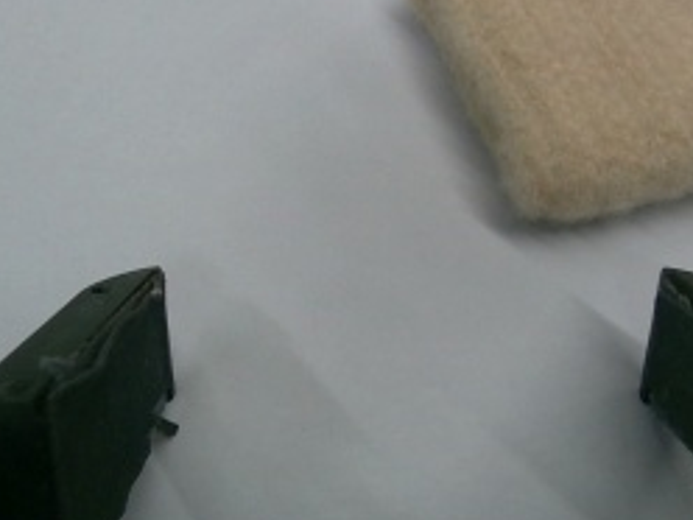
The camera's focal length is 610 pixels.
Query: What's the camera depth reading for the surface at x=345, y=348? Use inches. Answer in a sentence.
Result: I'd estimate 4.2 inches.
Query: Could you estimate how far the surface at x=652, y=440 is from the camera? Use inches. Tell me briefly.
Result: Around 3.8 inches.
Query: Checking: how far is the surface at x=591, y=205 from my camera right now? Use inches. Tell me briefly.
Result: About 4.2 inches.
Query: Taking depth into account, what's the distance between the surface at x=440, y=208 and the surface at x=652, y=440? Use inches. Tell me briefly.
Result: Just about 2.2 inches.
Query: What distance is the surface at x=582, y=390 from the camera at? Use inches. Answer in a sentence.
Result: The depth is 4.0 inches.
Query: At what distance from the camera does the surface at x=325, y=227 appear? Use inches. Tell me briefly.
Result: Close to 4.6 inches.
